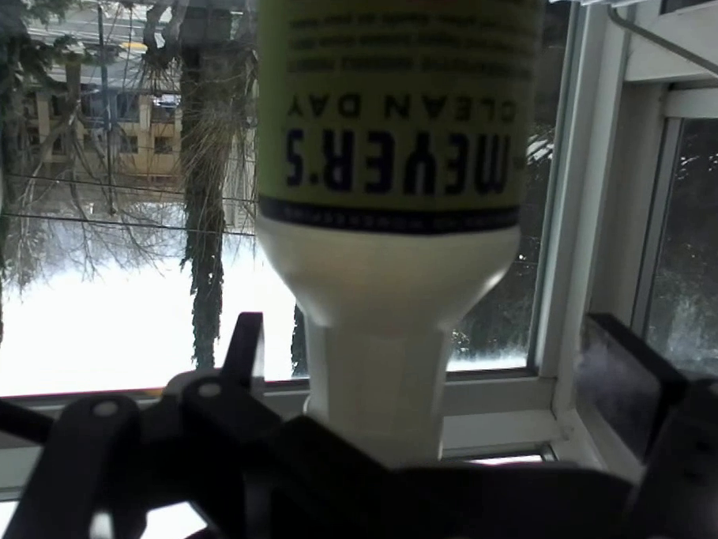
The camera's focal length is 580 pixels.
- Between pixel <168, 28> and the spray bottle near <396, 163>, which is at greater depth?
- Pixel <168, 28> is further.
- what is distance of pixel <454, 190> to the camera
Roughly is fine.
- It's 5 inches away.
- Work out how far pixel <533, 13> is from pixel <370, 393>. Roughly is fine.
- I get 4 inches.
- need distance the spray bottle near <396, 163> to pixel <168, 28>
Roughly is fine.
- Roughly 14 inches.
